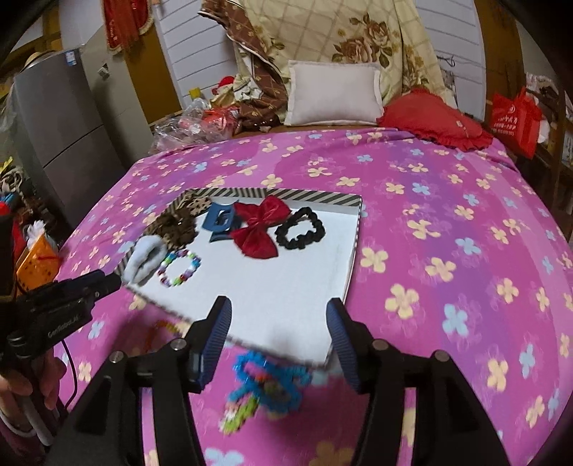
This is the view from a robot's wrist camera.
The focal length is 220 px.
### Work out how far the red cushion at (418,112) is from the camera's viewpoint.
About 19.8 inches.

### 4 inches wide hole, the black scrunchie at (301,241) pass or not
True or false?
True.

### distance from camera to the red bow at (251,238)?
About 11.4 inches.

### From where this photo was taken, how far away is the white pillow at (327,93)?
About 27.9 inches.

